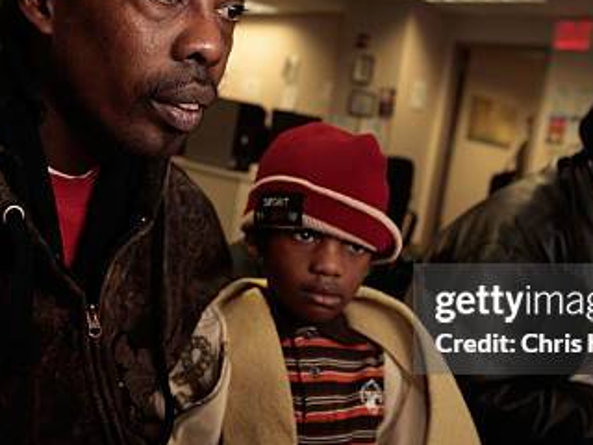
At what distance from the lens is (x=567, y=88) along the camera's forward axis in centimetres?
732

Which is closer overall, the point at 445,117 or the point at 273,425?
the point at 273,425

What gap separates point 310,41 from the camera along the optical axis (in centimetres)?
946

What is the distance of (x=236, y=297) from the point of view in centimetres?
129

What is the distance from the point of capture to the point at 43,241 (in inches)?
32.7

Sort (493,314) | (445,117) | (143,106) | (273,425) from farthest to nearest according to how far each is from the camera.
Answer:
(445,117)
(493,314)
(273,425)
(143,106)

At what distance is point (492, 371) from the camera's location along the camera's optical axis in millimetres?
1466

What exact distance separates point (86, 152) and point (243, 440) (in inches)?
20.5

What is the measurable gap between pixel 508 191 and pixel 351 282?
57 cm

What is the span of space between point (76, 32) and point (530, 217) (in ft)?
3.54

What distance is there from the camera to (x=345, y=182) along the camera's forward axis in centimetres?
129

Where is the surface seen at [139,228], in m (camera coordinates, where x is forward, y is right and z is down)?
(0.96, -0.20, 0.01)

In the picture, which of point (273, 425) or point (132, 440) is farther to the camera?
point (273, 425)

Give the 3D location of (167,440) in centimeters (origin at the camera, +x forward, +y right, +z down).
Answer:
(104, -18, 30)

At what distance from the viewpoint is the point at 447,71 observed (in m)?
8.28

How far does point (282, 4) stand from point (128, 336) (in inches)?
341

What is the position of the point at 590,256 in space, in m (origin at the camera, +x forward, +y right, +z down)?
(1.62, 0.64, 0.07)

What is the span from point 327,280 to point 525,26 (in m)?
7.09

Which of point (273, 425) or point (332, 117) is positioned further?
point (332, 117)

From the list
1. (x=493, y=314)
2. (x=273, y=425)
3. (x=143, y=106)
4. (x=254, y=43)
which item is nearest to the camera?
(x=143, y=106)

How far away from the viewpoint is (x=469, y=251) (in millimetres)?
1564

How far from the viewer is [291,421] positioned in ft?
3.86

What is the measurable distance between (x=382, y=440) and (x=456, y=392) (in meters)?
0.17
